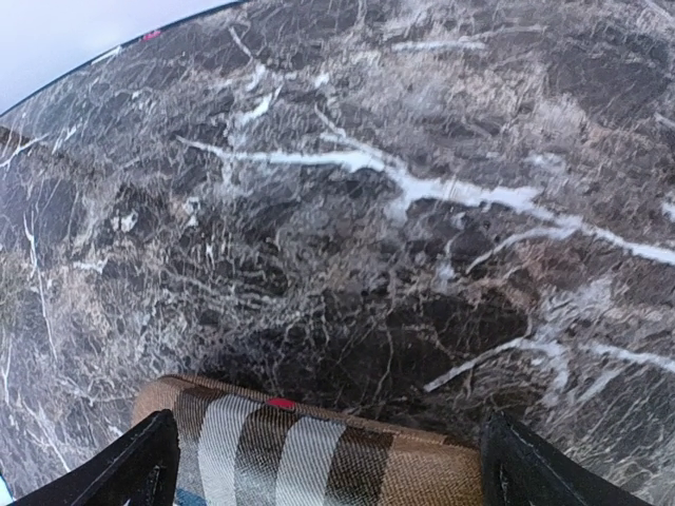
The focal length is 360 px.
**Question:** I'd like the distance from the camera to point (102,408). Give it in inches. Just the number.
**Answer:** 7.2

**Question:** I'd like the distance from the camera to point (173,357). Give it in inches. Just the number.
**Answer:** 6.7

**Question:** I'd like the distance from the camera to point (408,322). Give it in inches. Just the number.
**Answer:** 5.3

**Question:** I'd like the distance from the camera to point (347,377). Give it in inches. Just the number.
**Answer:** 5.5

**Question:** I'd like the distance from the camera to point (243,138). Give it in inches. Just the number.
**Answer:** 7.2

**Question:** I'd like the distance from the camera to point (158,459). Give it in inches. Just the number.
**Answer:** 3.2

